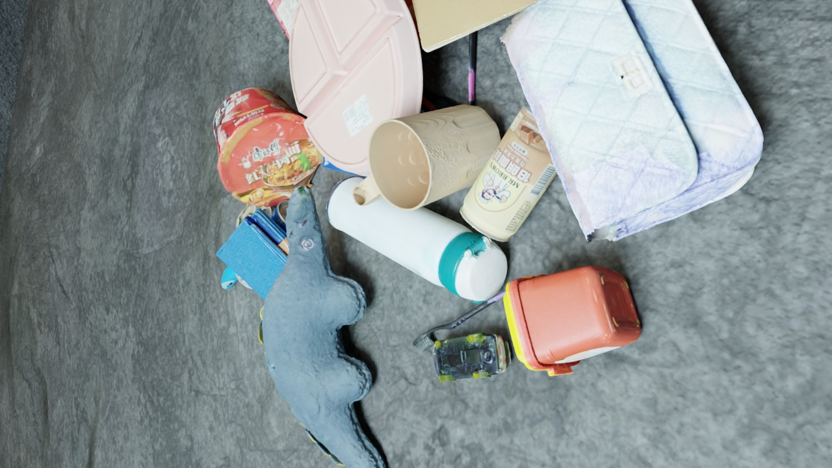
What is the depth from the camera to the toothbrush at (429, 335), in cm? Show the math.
Edge pixels: (417, 348), (502, 291)
True size across the line of sight: about 9.9 cm
Size in pixels = sqrt((502 - 417)^2 + (348 - 291)^2) = 102 px
Focal length: about 600 px
Depth = focal length * true size / size in pixels = 600 * 9.9 / 102 = 58.2 cm
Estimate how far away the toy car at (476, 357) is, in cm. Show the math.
Edge pixels: (434, 364), (510, 350)
True size across the line of sight: about 7.5 cm
Size in pixels = sqrt((510 - 434)^2 + (364 - 350)^2) = 77 px
Depth = focal length * true size / size in pixels = 600 * 7.5 / 77 = 58.4 cm
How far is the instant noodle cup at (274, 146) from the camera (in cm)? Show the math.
Edge pixels: (265, 89), (265, 206)
True size across the line of sight: about 15.6 cm
Size in pixels = 206 - 89 = 117 px
Depth = focal length * true size / size in pixels = 600 * 15.6 / 117 = 80.0 cm
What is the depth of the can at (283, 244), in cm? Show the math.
Edge pixels: (252, 205), (250, 288)
True size across the line of sight: about 11.4 cm
Size in pixels = sqrt((252 - 250)^2 + (288 - 205)^2) = 83 px
Depth = focal length * true size / size in pixels = 600 * 11.4 / 83 = 82.4 cm
